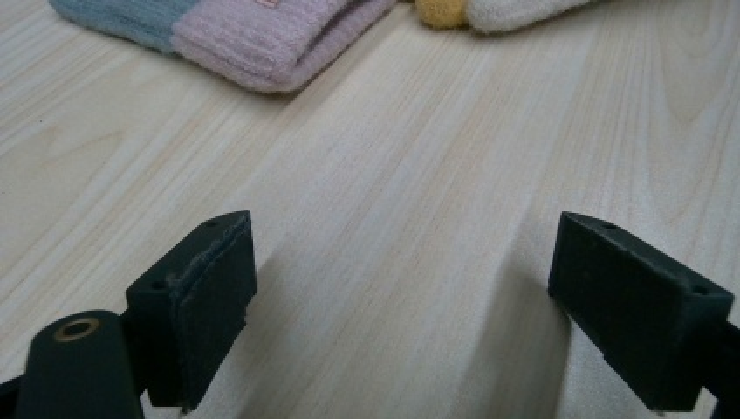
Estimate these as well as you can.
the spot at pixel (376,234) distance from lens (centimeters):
11.1
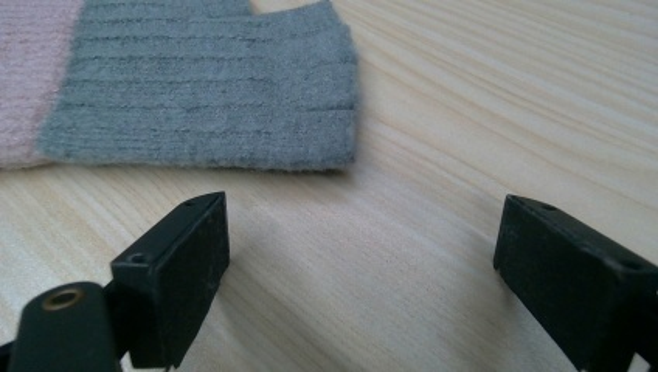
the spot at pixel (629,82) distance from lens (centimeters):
13.4
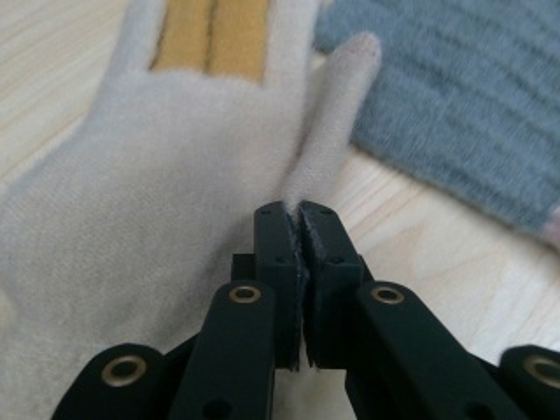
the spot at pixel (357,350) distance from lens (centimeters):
7.3
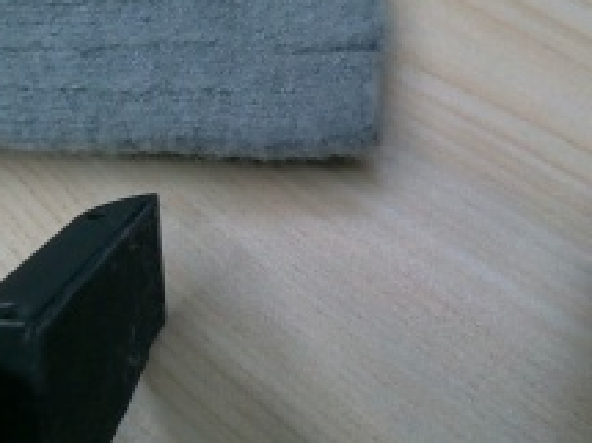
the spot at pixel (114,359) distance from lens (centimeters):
7.6
